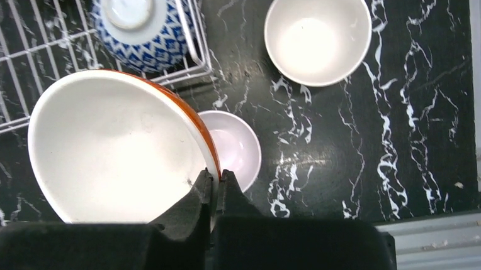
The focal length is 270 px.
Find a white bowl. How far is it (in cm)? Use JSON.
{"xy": [317, 22], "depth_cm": 33.5}
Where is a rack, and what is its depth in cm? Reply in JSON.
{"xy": [2, 123], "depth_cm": 38.8}
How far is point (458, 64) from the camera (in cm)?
35.0
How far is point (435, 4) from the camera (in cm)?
34.1
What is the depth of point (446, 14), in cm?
34.2
